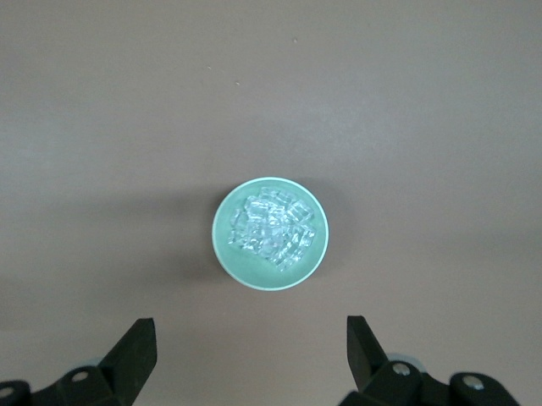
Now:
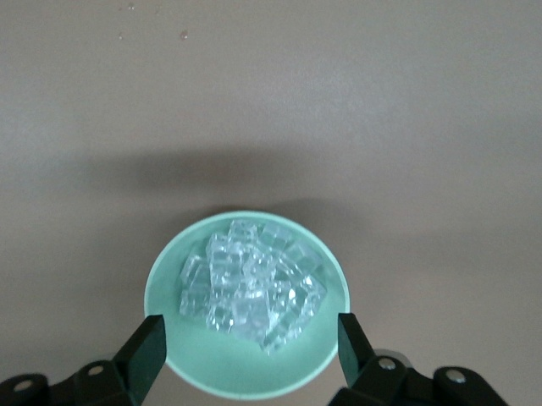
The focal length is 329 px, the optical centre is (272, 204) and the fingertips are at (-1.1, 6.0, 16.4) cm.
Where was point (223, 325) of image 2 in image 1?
[254, 250]
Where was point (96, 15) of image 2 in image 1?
[188, 71]
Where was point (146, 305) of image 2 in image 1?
[213, 236]
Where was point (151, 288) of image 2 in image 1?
[215, 227]
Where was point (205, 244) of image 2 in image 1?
[245, 201]
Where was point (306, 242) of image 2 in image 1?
[305, 201]
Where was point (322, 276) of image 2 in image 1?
[313, 221]
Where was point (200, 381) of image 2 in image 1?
[240, 278]
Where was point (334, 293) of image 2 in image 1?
[320, 232]
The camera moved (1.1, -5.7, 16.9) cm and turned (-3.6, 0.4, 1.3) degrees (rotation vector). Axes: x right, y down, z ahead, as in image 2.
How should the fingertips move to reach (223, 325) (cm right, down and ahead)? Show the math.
In image 1: (254, 250)
Lens distortion: small
With the camera's turn undone = (254, 250) rotated by (3.6, -0.4, -1.3) degrees = (253, 230)
Parallax in y = 230 − 325 = -95 px
Pixels from centre = 230 − 204 = 26 px
Depth = (focal length × move down − pixels from centre × move ahead) / parallax = (329 × (-5.7) − 26 × 16.9) / (-95) = (-1875.3 − 439.4) / (-95) = -2314.7 / (-95) = 24.4 cm
Right of the camera = (x − centre x) × depth / focal length = (223 − 272) × 24.4 / 329 = -3.6 cm
Down from the camera = (y − centre y) × depth / focal length = (325 − 204) × 24.4 / 329 = 9.0 cm
From the fingertips = (right, down, depth) − fingertips = (-3.6, 9.0, 24.4) − (-1.1, 6.0, 16.4) = (-2.5, 3.0, 8.0) cm
If I closed now, would that point be between the fingertips? no
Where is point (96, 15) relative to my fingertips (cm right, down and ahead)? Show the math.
In image 1: (188, 71)
Lens distortion: small
With the camera's turn undone = (188, 71) rotated by (3.6, -0.4, -1.3) degrees = (180, 48)
Parallax in x = 180 − 96 = 84 px
Pixels from centre = 180 − 272 = -92 px
Depth = (focal length × move right − pixels from centre × move ahead) / parallax = (329 × 1.1 − (-92) × 16.9) / 84 = (361.9 − (-1554.8)) / 84 = 1916.7 / 84 = 22.8 cm
Right of the camera ≈ -12.5 cm
Down from the camera ≈ -13.3 cm
From the fingertips = (right, down, depth) − fingertips = (-12.5, -13.3, 22.8) − (-1.1, 6.0, 16.4) = (-11.4, -19.3, 6.4) cm
If I closed now, would that point be between the fingertips? no
